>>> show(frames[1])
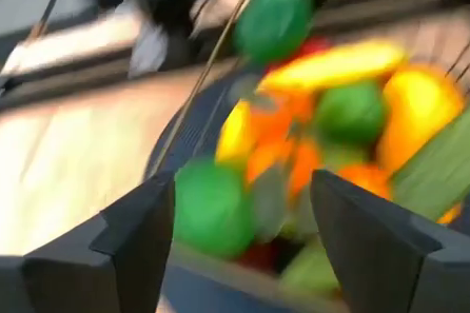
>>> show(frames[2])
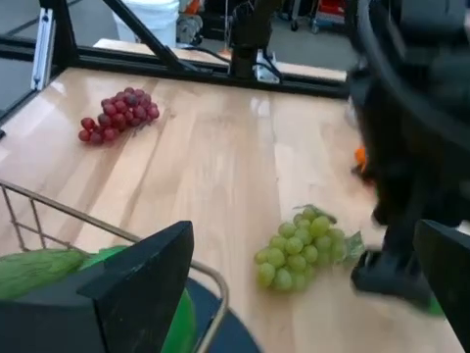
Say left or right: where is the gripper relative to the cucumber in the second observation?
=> Right
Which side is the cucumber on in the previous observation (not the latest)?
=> Right
